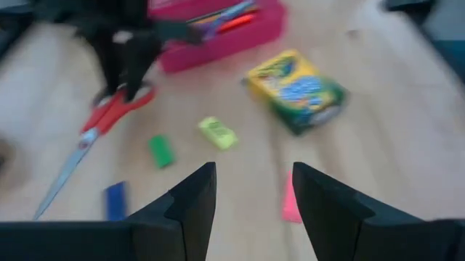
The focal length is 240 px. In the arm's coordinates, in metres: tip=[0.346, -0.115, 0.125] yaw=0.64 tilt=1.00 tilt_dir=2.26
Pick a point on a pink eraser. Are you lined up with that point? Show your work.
Pink eraser: pixel (291, 214)
Where the gripper would land if lowered straight down: (259, 239)
Gap right in the picture ~ 0.031 m
Gap up in the picture ~ 0.020 m
Picture right, in the arm's axes = (cos(yaw), sin(yaw)) = (cos(0.64), sin(0.64)) = (0.802, 0.597)
Picture up, in the arm's axes = (-sin(yaw), cos(yaw)) = (-0.597, 0.802)
Move = gap right * picture right + gap up * picture up = 0.031 * (0.802, 0.597) + 0.020 * (-0.597, 0.802) = (0.013, 0.035) m
New position = tip + move = (0.346, -0.115) + (0.013, 0.035) = (0.359, -0.080) m
Distance to move = sqrt(0.013**2 + 0.035**2) = 0.037 m
Lined up (within 0.02 m)? 0.037 >= 0.02, so no
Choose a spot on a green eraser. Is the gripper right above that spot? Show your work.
Green eraser: pixel (158, 143)
Where the gripper would land if lowered straight down: (259, 239)
Gap right in the picture ~ -0.113 m
Gap up in the picture ~ 0.109 m
Picture right, in the arm's axes = (cos(yaw), sin(yaw)) = (cos(0.64), sin(0.64)) = (0.802, 0.597)
Picture up, in the arm's axes = (-sin(yaw), cos(yaw)) = (-0.597, 0.802)
Move = gap right * picture right + gap up * picture up = -0.113 * (0.802, 0.597) + 0.109 * (-0.597, 0.802) = (-0.156, 0.020) m
New position = tip + move = (0.346, -0.115) + (-0.156, 0.020) = (0.190, -0.095) m
Distance to move = sqrt((-0.156)**2 + 0.020**2) = 0.157 m
Lined up (within 0.02 m)? 0.157 >= 0.02, so no
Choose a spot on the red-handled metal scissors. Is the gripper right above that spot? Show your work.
Red-handled metal scissors: pixel (110, 112)
Where the gripper would land if lowered straight down: (259, 239)
Gap right in the picture ~ -0.159 m
Gap up in the picture ~ 0.128 m
Picture right, in the arm's axes = (cos(yaw), sin(yaw)) = (cos(0.64), sin(0.64)) = (0.802, 0.597)
Picture up, in the arm's axes = (-sin(yaw), cos(yaw)) = (-0.597, 0.802)
Move = gap right * picture right + gap up * picture up = -0.159 * (0.802, 0.597) + 0.128 * (-0.597, 0.802) = (-0.204, 0.008) m
New position = tip + move = (0.346, -0.115) + (-0.204, 0.008) = (0.142, -0.107) m
Distance to move = sqrt((-0.204)**2 + 0.008**2) = 0.204 m
Lined up (within 0.02 m)? 0.204 >= 0.02, so no
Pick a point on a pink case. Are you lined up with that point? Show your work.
Pink case: pixel (183, 56)
Where the gripper would land if lowered straight down: (259, 239)
Gap right in the picture ~ -0.093 m
Gap up in the picture ~ 0.244 m
Picture right, in the arm's axes = (cos(yaw), sin(yaw)) = (cos(0.64), sin(0.64)) = (0.802, 0.597)
Picture up, in the arm's axes = (-sin(yaw), cos(yaw)) = (-0.597, 0.802)
Move = gap right * picture right + gap up * picture up = -0.093 * (0.802, 0.597) + 0.244 * (-0.597, 0.802) = (-0.220, 0.140) m
New position = tip + move = (0.346, -0.115) + (-0.220, 0.140) = (0.126, 0.025) m
Distance to move = sqrt((-0.220)**2 + 0.140**2) = 0.261 m
Lined up (within 0.02 m)? 0.261 >= 0.02, so no
